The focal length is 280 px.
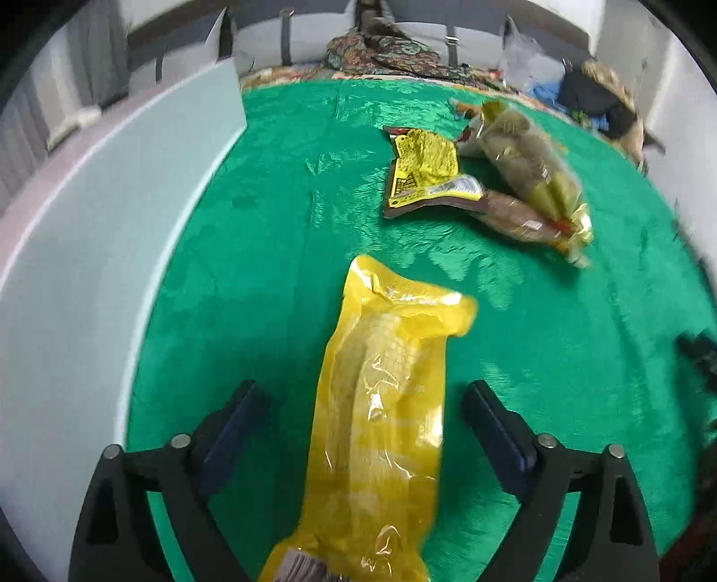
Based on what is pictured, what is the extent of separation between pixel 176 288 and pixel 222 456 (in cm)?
12.0

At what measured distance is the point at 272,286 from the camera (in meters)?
0.145

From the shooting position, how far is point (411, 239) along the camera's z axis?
0.163 metres

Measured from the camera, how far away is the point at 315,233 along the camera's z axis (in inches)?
6.50

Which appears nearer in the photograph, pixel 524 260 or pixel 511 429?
pixel 511 429

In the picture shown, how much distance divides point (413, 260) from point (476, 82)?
0.994 m

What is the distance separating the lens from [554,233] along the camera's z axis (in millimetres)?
142

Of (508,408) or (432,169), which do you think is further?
(432,169)

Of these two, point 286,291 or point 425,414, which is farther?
point 286,291

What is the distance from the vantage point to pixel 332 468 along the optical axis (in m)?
0.079

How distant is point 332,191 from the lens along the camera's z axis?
0.613ft

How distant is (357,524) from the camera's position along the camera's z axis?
6.8 cm

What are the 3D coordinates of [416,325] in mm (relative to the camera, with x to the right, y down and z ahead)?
(20, 7, 104)

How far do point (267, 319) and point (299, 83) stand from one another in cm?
47.1

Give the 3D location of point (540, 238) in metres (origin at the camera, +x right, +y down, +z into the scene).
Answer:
(0.113, -0.044, 0.146)

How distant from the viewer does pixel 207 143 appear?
7.30 inches

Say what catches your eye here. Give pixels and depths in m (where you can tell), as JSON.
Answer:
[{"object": "yellow-and-brown printed packet", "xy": [425, 169], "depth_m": 0.175}, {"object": "yellow vacuum-packed corn pouch", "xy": [380, 403], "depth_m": 0.087}, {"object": "white board", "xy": [89, 268]}]

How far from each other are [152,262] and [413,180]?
0.184m
